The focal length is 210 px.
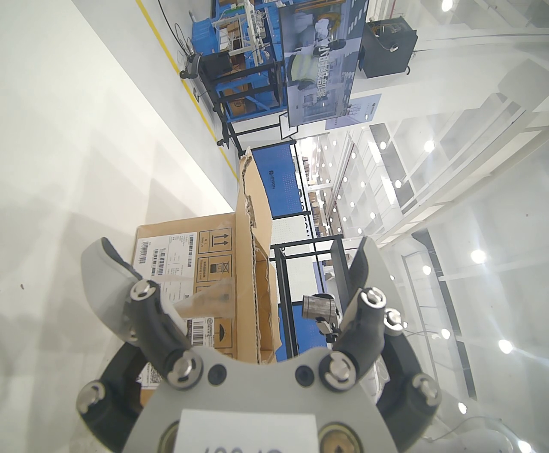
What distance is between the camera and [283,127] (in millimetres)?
3049

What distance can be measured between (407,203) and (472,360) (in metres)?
3.43

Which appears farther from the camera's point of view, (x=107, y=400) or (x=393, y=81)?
(x=393, y=81)

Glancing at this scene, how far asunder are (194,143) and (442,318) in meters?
5.83

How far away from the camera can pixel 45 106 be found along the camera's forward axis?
0.19m

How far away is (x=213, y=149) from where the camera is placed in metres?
2.62

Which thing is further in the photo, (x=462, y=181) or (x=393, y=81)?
(x=462, y=181)

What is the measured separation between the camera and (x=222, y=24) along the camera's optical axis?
8.750 feet

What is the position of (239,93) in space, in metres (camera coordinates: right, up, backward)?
(-0.294, 1.806, -2.656)

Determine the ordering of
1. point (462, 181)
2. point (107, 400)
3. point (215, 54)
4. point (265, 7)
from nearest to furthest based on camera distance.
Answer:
point (107, 400) → point (215, 54) → point (265, 7) → point (462, 181)

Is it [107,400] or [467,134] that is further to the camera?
[467,134]

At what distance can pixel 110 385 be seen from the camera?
0.230 ft

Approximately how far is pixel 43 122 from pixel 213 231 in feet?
0.70

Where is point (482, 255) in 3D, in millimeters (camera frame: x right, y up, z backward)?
(4116, -476, -3558)

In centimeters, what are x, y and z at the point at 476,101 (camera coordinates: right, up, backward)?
(362.3, 217.3, -311.9)

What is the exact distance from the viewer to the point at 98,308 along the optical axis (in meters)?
0.08

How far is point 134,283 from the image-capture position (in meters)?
0.08

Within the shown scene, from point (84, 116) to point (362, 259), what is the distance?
0.34 m

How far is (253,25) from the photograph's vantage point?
2.17 meters

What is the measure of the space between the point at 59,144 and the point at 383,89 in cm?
398.2

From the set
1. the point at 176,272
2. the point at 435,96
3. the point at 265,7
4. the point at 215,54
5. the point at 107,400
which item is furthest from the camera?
the point at 435,96

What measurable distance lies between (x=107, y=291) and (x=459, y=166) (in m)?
5.26

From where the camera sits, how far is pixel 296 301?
10.170ft
